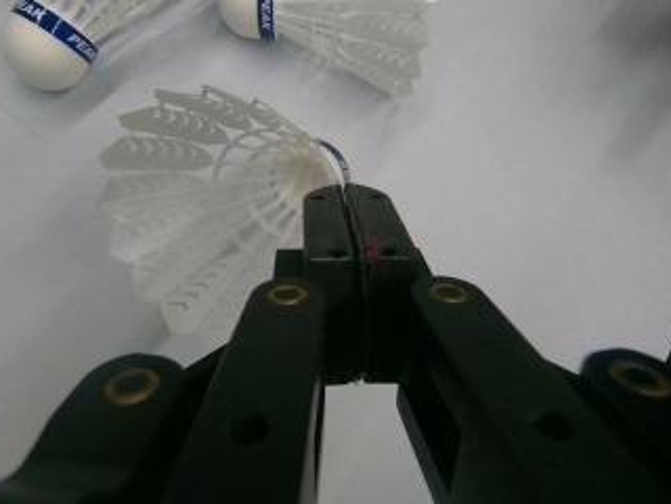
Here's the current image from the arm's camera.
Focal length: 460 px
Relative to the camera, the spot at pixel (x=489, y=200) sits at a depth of 8 in.
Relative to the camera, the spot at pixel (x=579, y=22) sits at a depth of 10 in.
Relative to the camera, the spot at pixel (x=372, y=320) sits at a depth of 3 in.
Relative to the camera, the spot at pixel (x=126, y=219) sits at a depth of 6 in.
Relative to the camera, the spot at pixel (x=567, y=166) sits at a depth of 9 in.
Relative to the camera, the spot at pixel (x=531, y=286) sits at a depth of 8 in.
